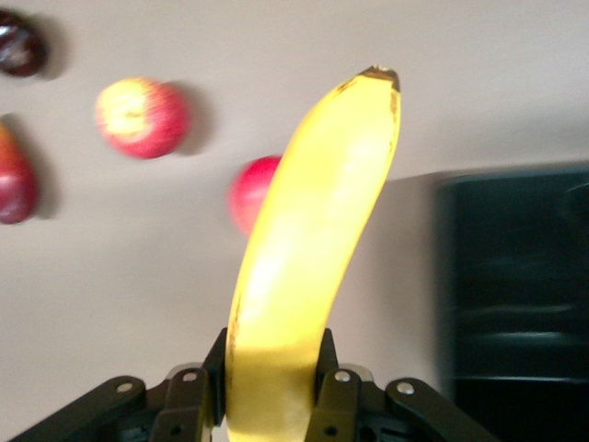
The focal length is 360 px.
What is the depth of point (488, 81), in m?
0.30
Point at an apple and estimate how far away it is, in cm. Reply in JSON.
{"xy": [142, 112], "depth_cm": 30.5}
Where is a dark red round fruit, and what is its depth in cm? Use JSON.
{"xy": [23, 48], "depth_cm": 33.4}
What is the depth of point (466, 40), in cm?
29.9
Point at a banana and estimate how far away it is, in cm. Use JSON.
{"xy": [329, 177], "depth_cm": 11.2}
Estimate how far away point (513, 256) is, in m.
0.34
